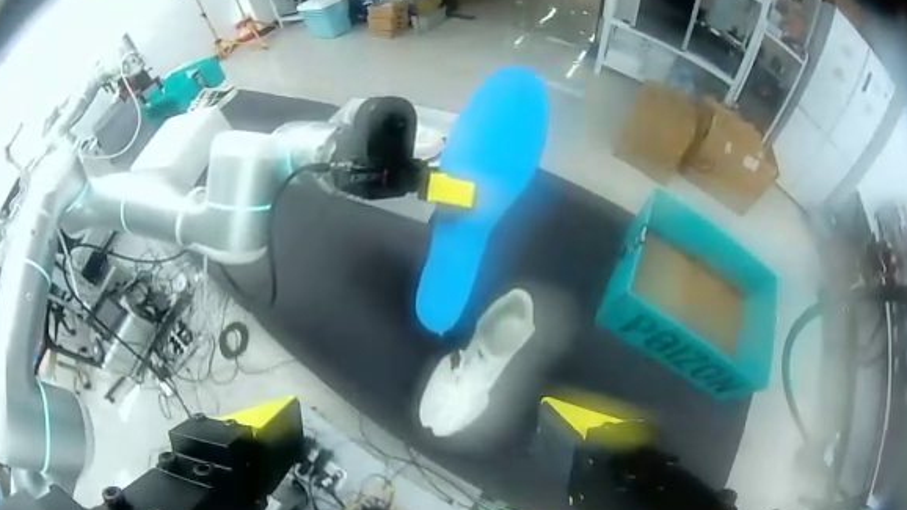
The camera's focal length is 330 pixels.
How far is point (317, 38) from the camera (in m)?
3.016
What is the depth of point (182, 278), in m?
1.639
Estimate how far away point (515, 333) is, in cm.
54.6
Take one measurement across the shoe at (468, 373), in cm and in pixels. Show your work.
Real size ≈ 28.6 cm
Opposite edges: (431, 432), (523, 289)
Apparent size = √((523 − 431)² + (432 − 289)²) = 170 px
